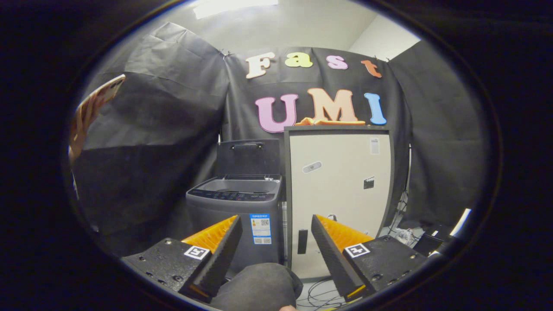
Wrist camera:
Distance from camera: which is greater, the spot at pixel (220,137) or the orange garment at pixel (328,122)? spot at pixel (220,137)
The spot at pixel (191,161) and the spot at pixel (295,184): which one is nearer to the camera? spot at pixel (295,184)
Checking: how far is the spot at pixel (202,251) from my camera right now? Report lengths in inches. Just the number. 2.4
Can you tell if the spot at pixel (367,116) is closer to the camera than the grey top-loading washing machine at pixel (220,208)? Reply YES or NO. NO
